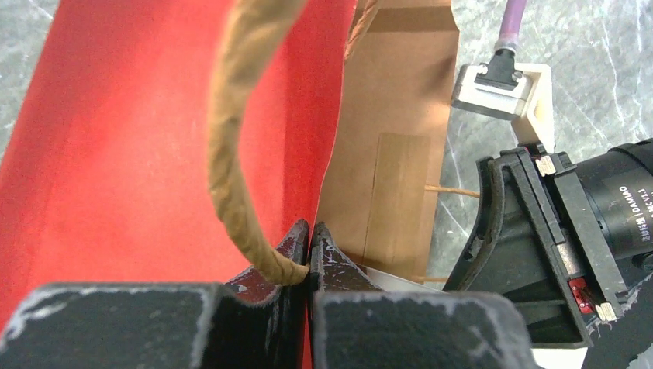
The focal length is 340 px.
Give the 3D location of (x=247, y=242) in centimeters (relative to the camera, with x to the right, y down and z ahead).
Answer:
(-1.6, 1.2, 6.7)

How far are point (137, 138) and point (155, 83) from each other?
0.045 metres

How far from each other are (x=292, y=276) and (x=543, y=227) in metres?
0.142

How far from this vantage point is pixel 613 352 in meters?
0.331

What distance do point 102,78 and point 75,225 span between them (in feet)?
0.369

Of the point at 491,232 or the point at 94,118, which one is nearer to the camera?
the point at 491,232

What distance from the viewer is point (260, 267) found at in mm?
74

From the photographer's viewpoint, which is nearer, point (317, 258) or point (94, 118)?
point (317, 258)

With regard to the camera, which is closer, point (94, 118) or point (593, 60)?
point (94, 118)

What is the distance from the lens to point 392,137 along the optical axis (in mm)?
275

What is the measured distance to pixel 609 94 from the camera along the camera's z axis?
0.392m

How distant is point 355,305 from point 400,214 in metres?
0.243

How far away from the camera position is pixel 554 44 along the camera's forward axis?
396 mm

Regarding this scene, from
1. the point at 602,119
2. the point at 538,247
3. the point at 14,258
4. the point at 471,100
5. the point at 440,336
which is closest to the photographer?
the point at 440,336

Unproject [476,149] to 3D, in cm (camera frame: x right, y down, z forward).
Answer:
(16.2, -3.8, 36.1)

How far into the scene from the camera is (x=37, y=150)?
24.1 cm

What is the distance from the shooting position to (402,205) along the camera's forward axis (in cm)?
27.0

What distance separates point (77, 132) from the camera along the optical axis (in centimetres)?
24.7

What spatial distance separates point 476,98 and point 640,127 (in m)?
0.333

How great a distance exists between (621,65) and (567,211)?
369mm

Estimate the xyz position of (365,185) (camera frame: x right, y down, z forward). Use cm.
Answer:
(3.2, 0.1, 27.7)

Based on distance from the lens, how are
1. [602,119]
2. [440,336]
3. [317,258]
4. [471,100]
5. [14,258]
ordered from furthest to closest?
[602,119]
[14,258]
[471,100]
[317,258]
[440,336]

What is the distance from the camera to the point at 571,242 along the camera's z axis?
168mm
